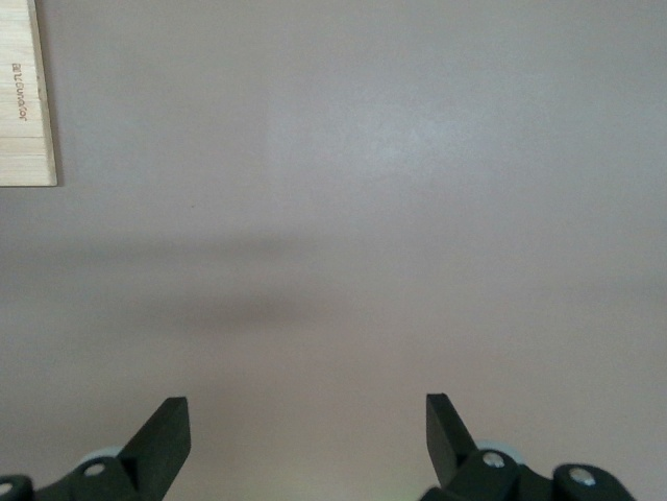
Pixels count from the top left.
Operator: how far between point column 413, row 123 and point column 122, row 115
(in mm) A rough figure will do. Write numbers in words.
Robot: four hundred one millimetres
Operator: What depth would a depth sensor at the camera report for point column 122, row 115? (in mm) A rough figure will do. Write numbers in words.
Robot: five hundred forty-nine millimetres
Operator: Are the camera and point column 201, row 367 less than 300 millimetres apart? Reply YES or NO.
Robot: NO
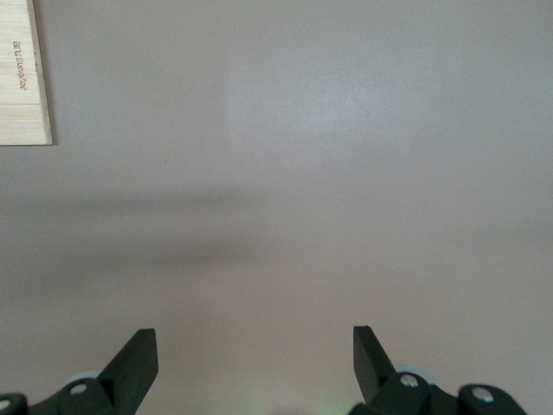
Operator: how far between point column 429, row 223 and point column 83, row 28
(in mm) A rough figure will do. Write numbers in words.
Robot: six hundred sixty-eight millimetres
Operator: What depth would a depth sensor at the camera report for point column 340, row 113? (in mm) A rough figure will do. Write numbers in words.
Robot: five hundred sixty-three millimetres
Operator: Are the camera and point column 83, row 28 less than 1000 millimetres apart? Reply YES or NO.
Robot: YES
